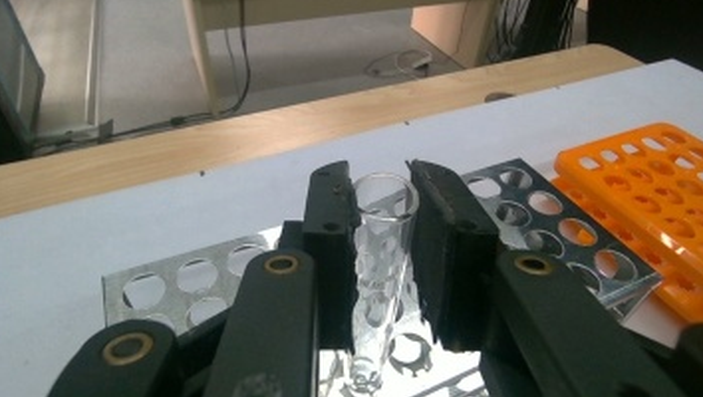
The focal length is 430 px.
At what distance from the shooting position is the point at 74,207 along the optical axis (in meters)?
0.323

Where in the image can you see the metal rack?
(533, 201)

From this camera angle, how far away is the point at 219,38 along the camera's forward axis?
5.316ft

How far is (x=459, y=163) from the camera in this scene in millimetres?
384

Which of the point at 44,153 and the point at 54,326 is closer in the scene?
the point at 54,326

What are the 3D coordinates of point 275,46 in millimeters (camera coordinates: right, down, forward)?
(-373, -741, 2078)

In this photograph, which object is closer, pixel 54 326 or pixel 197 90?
pixel 54 326

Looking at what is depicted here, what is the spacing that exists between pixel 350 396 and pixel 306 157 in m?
0.249

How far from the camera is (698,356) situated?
0.194 feet

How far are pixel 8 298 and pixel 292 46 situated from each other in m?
1.993

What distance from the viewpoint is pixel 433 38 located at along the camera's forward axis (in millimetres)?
2110

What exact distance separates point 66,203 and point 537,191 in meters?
0.336

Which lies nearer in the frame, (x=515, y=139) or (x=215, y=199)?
(x=215, y=199)

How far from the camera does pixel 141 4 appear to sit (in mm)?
2510

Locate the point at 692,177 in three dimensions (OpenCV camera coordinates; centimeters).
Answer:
(23.8, -1.5, 30.8)

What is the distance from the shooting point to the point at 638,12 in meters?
1.213

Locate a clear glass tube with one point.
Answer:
[376, 253]

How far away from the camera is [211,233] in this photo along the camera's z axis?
0.311 metres

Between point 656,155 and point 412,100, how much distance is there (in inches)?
9.76
